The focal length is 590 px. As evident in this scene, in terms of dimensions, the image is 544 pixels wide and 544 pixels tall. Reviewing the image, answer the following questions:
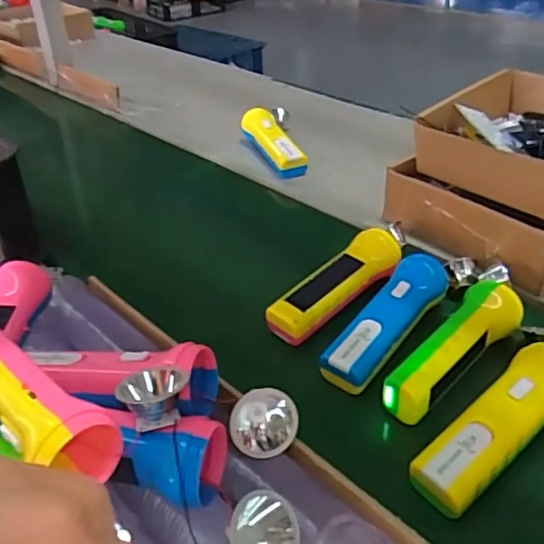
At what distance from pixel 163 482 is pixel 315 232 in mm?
501

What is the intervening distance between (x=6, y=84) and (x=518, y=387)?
1.318 meters

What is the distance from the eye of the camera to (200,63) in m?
1.312

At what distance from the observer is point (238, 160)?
34.55 inches

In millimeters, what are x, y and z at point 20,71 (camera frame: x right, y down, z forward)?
(-563, -449, 1276)

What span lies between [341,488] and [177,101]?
2.868 feet

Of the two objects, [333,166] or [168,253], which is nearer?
[333,166]

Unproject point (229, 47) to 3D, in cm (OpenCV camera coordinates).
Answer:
(-17.6, -93.4, 237.3)

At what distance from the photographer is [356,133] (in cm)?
97.0

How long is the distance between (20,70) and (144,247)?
1.814 feet

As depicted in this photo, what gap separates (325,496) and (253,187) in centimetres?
53.7

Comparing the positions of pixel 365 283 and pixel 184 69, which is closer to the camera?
pixel 365 283

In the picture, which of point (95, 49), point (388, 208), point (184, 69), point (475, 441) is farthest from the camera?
point (95, 49)

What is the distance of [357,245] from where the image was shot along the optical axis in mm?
628

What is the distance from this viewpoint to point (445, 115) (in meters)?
0.691

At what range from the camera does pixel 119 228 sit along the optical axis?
1119 mm

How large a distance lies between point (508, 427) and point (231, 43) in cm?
224.9

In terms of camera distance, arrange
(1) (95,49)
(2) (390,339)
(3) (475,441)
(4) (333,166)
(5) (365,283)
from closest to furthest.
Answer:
(3) (475,441)
(2) (390,339)
(5) (365,283)
(4) (333,166)
(1) (95,49)

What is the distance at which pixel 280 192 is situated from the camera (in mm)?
828

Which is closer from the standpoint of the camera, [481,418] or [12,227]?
[481,418]

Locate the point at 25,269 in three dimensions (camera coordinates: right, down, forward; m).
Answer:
(-0.217, -0.004, 0.520)

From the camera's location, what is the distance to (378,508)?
37.1 cm

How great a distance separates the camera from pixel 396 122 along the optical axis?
3.137 ft
